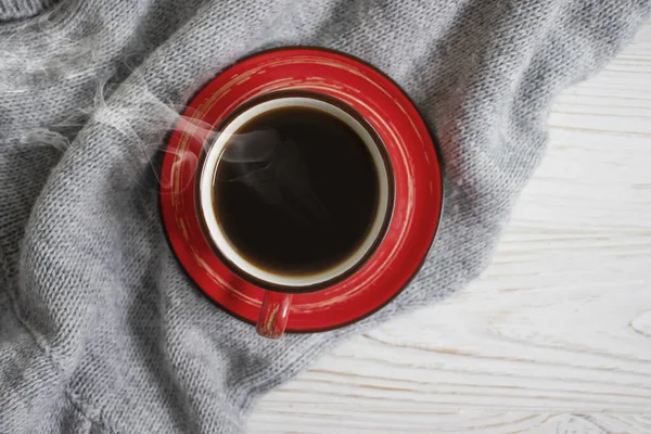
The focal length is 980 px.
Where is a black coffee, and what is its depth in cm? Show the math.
Location: (296, 190)
Edge pixels: (294, 275), (298, 107)
Size in the image = sqrt((298 - 294)^2 + (275 - 107)^2) = 168 px
Real size ≈ 8.6 cm
Distance from the camera = focal length * real size / size in the image = 980 * 8.6 / 168 = 50.2 cm
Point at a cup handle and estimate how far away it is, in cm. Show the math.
Location: (273, 315)
Edge pixels: (267, 336), (280, 293)
Size in the image = sqrt((280 - 267)^2 + (336 - 293)^2) = 45 px
Real size ≈ 2.2 cm
Distance from the camera = focal length * real size / size in the image = 980 * 2.2 / 45 = 47.9 cm
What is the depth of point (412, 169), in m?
0.516
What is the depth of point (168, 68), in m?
0.514
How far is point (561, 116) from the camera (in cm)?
55.5
